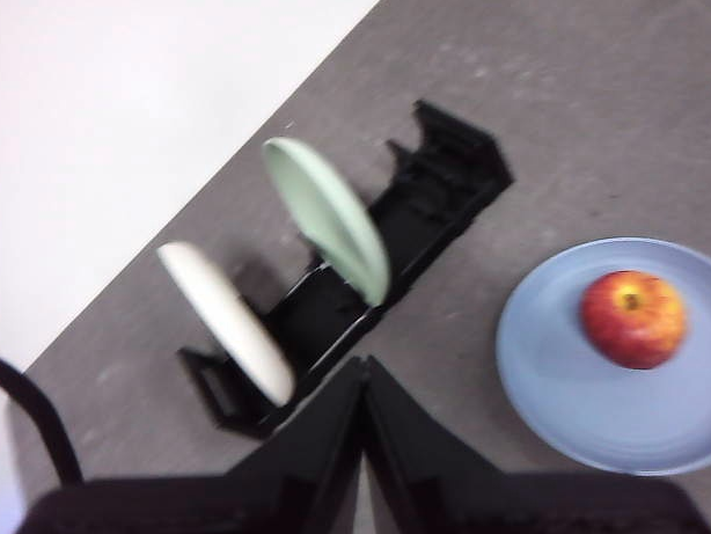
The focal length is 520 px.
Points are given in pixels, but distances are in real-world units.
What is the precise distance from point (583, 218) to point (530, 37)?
0.903 ft

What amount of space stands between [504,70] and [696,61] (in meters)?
0.205

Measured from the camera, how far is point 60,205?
73.7 cm

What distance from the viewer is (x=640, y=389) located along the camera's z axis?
1.385 ft

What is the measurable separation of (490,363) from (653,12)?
43.7cm

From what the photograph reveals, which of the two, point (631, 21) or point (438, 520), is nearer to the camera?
point (438, 520)

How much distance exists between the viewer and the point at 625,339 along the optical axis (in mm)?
391

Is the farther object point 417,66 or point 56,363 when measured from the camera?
point 56,363

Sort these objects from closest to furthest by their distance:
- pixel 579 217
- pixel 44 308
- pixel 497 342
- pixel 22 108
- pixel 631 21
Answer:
pixel 497 342, pixel 579 217, pixel 631 21, pixel 22 108, pixel 44 308

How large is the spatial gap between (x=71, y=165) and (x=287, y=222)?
11.82 inches

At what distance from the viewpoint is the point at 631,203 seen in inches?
19.63

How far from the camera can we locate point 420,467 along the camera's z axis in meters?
0.079

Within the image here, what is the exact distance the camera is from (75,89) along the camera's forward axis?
67.0cm

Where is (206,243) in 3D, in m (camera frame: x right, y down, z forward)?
(-0.217, -0.034, 0.772)

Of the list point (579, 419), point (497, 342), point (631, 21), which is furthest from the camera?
point (631, 21)

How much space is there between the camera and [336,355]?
56.9cm

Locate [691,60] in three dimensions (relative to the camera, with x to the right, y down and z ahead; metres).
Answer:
(0.343, -0.211, 0.534)

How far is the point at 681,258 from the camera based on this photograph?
0.438 metres

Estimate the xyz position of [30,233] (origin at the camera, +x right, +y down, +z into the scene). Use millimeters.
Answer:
(-448, -46, 736)

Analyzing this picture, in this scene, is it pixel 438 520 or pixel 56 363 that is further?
pixel 56 363

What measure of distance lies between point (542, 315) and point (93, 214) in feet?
2.076

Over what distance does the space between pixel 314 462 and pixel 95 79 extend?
0.729 metres

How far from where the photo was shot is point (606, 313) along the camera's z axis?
0.401m
